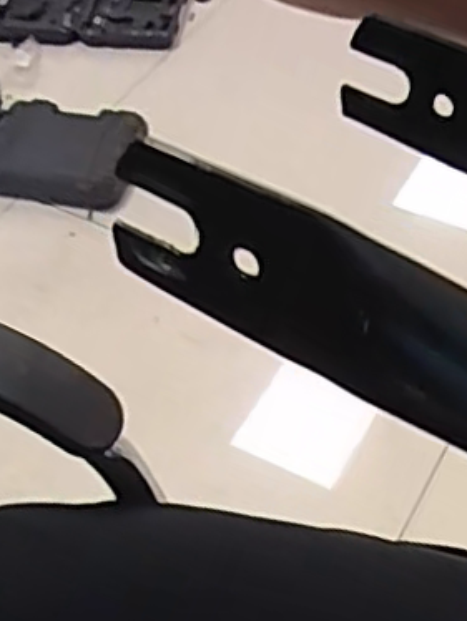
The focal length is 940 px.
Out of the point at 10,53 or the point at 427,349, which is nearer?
the point at 427,349

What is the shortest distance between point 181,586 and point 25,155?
43.47 inches

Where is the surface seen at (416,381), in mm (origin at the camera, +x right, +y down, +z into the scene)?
(32, 12, 162)

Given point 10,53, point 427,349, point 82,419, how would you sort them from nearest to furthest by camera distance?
point 427,349 < point 82,419 < point 10,53

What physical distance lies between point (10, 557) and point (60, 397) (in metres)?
0.094

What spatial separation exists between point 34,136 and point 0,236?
0.592ft

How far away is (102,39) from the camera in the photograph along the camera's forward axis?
1.772 meters

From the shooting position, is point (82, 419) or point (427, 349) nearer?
point (427, 349)

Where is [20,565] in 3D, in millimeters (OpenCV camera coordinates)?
(-116, 140, 525)

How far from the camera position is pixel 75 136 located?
154.9cm

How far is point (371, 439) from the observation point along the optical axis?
1231 millimetres

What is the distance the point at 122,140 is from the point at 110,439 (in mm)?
1066

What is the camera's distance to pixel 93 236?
4.790ft

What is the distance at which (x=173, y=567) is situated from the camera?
551mm

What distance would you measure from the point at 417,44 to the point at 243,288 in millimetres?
98

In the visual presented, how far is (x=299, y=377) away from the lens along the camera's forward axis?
1.289 meters

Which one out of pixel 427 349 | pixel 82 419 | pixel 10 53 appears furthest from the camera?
pixel 10 53

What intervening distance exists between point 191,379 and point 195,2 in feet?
2.849

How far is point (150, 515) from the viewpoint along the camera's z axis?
22.10 inches

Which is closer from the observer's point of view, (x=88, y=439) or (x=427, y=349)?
(x=427, y=349)

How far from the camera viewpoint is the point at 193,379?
1328 millimetres

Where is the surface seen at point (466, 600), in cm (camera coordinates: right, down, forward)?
(14.4, 17.9, 57.0)

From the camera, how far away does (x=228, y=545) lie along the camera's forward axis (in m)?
0.563
